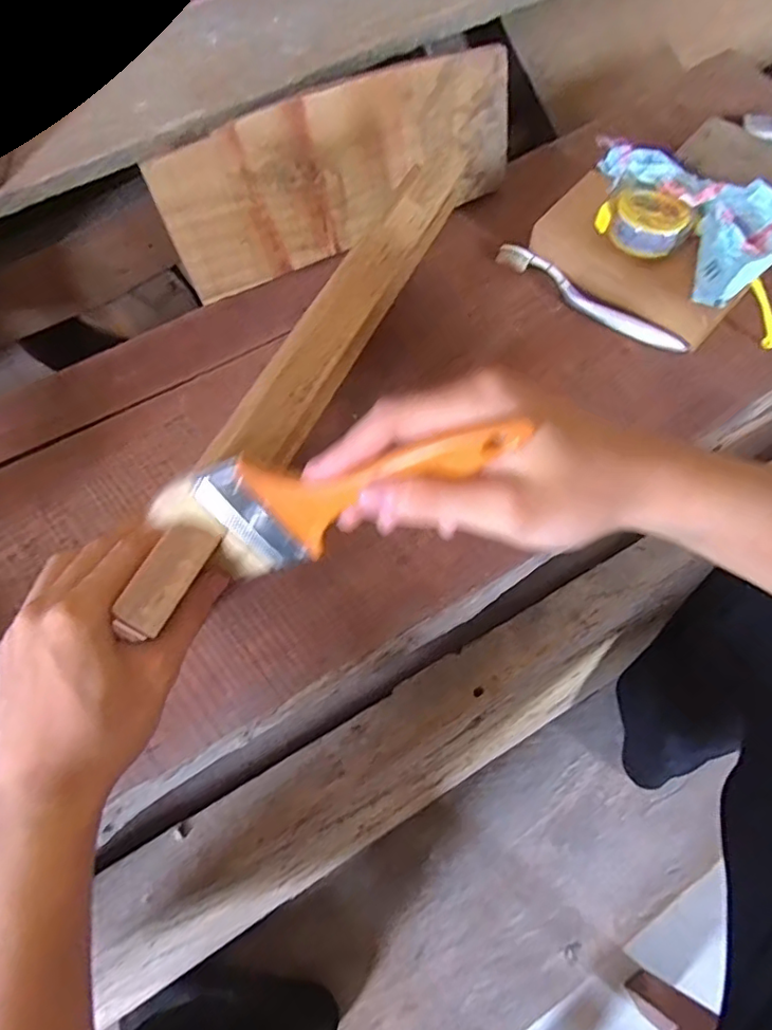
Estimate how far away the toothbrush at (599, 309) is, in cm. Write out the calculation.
Edges: (500, 247), (683, 353)
Physical size across the view: about 18.4 cm
Size in pixels = sqrt((683 - 500)^2 + (353 - 247)^2) = 211 px
Focal length: about 590 px
Depth = focal length * physical size / size in pixels = 590 * 18.4 / 211 = 51.5 cm
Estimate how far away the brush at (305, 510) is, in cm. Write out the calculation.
Edges: (158, 495), (523, 443)
Physical size across the view: about 17.3 cm
Size in pixels = sqrt((523 - 158)^2 + (495 - 443)^2) = 369 px
Depth = focal length * physical size / size in pixels = 590 * 17.3 / 369 = 27.7 cm
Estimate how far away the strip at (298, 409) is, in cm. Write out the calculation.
Edges: (463, 155), (117, 635)
Physical size across the view: about 35.4 cm
Size in pixels = sqrt((463 - 117)^2 + (635 - 155)^2) = 592 px
Depth = focal length * physical size / size in pixels = 590 * 35.4 / 592 = 35.3 cm
